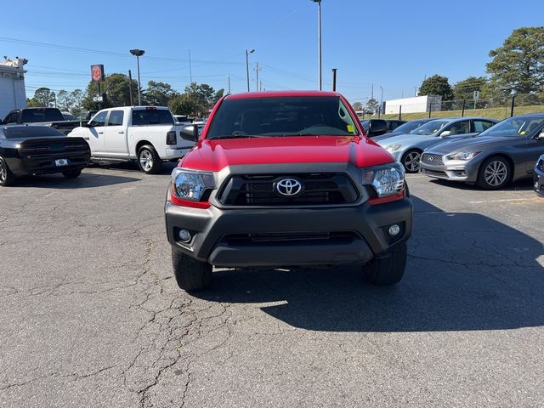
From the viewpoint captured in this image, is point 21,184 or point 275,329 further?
point 21,184

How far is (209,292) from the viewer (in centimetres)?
390

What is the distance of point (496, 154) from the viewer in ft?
28.1

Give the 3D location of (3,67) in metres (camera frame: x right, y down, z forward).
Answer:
(-18.23, -9.27, 28.67)

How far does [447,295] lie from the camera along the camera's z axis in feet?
12.3

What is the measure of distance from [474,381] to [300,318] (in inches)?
51.9

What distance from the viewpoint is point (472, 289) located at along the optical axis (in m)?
3.89

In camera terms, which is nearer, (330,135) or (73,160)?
(330,135)

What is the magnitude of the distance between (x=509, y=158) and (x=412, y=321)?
6750 mm

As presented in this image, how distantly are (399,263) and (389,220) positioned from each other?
66 cm

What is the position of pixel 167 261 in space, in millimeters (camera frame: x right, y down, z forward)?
(-1194, 653, 4797)

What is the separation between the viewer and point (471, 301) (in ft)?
11.9

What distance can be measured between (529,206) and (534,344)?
5.04m

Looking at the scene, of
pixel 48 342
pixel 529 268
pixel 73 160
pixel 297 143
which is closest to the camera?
pixel 48 342

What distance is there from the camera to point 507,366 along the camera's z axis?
8.87ft

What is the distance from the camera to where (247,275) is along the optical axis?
4.30 m

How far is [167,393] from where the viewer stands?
2.50 meters

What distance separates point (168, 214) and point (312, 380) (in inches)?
63.8

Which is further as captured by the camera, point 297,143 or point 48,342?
point 297,143

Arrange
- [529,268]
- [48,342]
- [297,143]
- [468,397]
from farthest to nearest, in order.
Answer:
[529,268] → [297,143] → [48,342] → [468,397]

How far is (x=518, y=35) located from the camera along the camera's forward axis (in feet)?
198

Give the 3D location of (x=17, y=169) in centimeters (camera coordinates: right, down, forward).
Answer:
(-601, -81, 995)

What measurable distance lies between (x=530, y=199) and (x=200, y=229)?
23.2ft
